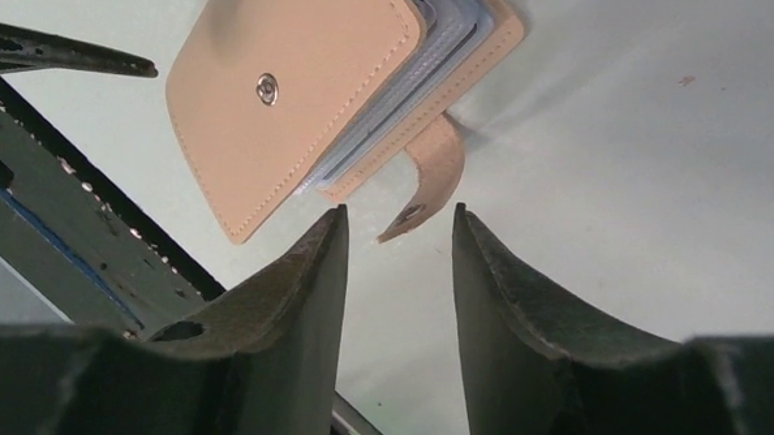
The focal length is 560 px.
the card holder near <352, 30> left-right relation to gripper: left
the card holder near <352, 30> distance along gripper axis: 24 mm
